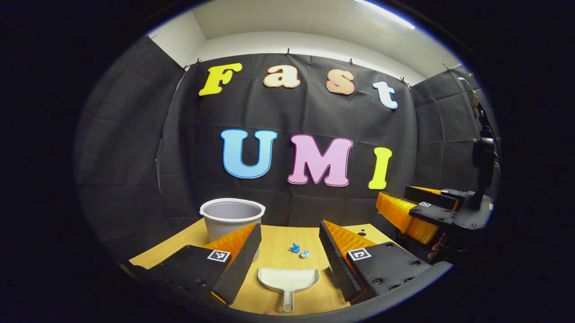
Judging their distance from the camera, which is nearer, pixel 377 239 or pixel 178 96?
pixel 377 239

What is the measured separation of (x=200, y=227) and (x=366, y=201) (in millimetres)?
1021

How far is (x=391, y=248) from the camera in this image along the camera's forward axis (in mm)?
59

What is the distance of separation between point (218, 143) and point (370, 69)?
1.50m

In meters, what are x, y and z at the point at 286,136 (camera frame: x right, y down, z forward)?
(-0.004, -0.184, 0.849)

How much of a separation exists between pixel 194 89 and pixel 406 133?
1748mm

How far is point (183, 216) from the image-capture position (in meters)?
0.76

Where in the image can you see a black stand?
[483, 166]

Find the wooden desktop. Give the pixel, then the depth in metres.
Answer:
(274,244), 0.584 metres

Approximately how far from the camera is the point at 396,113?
0.84 m

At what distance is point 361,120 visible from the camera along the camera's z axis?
0.84m

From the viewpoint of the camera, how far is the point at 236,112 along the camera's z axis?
84.7 centimetres

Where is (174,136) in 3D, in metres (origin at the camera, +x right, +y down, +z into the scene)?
(-0.809, -0.224, 0.788)

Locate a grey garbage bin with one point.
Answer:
(232,218)

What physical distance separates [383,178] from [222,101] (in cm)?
126.8

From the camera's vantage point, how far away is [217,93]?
0.84 metres

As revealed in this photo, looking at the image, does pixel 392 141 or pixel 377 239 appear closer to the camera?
pixel 377 239

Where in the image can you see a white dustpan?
(287, 279)

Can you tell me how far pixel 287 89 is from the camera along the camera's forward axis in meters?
0.86

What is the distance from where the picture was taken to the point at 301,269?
39.1 centimetres
